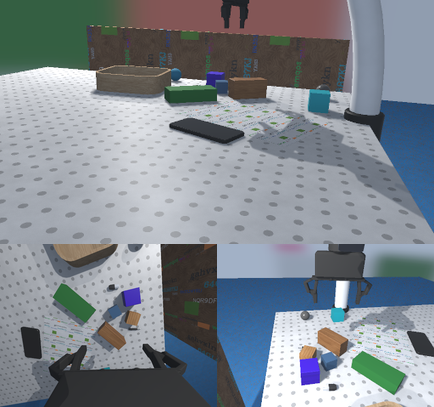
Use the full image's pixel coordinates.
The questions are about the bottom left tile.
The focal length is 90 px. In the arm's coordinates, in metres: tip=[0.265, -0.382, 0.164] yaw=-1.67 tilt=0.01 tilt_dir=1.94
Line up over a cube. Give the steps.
Cube: at (114, 311)
Going straight down, the gripper lands at: (111, 320)
Error right in the image ≈ 0.010 m
Error up in the image ≈ 0.039 m
Image right, in the arm's axes = (cos(yaw), sin(yaw)) = (cos(-1.67), sin(-1.67)) = (-0.099, -0.995)
Image up, in the arm's axes = (-sin(yaw), cos(yaw)) = (0.995, -0.099)
Move = error right × image right + error up × image up = 0.010 × (-0.099, -0.995) + 0.039 × (0.995, -0.099) = (0.038, -0.014) m
Goal = tip + move = (0.265, -0.382) + (0.038, -0.014) = (0.303, -0.396) m
Distance to move = √(0.038² + (-0.014)²) = 0.040 m
Lined up to begin with (within 0.02 m)? 0.040 ≥ 0.02, so no
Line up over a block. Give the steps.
Block: at (111, 335)
Going straight down, the gripper lands at: (111, 320)
Error right in the image ≈ -0.002 m
Error up in the image ≈ -0.042 m
Image right, in the arm's axes = (cos(yaw), sin(yaw)) = (cos(-1.67), sin(-1.67)) = (-0.099, -0.995)
Image up, in the arm's axes = (-sin(yaw), cos(yaw)) = (0.995, -0.099)
Move = error right × image right + error up × image up = -0.002 × (-0.099, -0.995) + (-0.042) × (0.995, -0.099) = (-0.042, 0.006) m
Goal = tip + move = (0.265, -0.382) + (-0.042, 0.006) = (0.223, -0.376) m
Distance to move = √((-0.042)² + 0.006²) = 0.042 m
Lined up to begin with (within 0.02 m)? 0.042 ≥ 0.02, so no
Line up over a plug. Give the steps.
Plug: at (134, 328)
Going straight down, the gripper lands at: (111, 320)
Error right in the image ≈ 0.088 m
Error up in the image ≈ -0.036 m
Image right, in the arm's axes = (cos(yaw), sin(yaw)) = (cos(-1.67), sin(-1.67)) = (-0.099, -0.995)
Image up, in the arm's axes = (-sin(yaw), cos(yaw)) = (0.995, -0.099)
Move = error right × image right + error up × image up = 0.088 × (-0.099, -0.995) + (-0.036) × (0.995, -0.099) = (-0.045, -0.084) m
Goal = tip + move = (0.265, -0.382) + (-0.045, -0.084) = (0.220, -0.466) m
Distance to move = √((-0.045)² + (-0.084)²) = 0.095 m
Lined up to begin with (within 0.02 m)? 0.095 ≥ 0.02, so no
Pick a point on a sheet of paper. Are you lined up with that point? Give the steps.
Sheet of paper: at (66, 341)
Going straight down, the gripper lands at: (111, 320)
Error right in the image ≈ -0.198 m
Error up in the image ≈ -0.090 m
Image right, in the arm's axes = (cos(yaw), sin(yaw)) = (cos(-1.67), sin(-1.67)) = (-0.099, -0.995)
Image up, in the arm's axes = (-sin(yaw), cos(yaw)) = (0.995, -0.099)
Move = error right × image right + error up × image up = -0.198 × (-0.099, -0.995) + (-0.090) × (0.995, -0.099) = (-0.070, 0.206) m
Goal = tip + move = (0.265, -0.382) + (-0.070, 0.206) = (0.195, -0.176) m
Distance to move = √((-0.070)² + 0.206²) = 0.218 m
Lined up (within 0.02 m)? 0.218 ≥ 0.02, so no
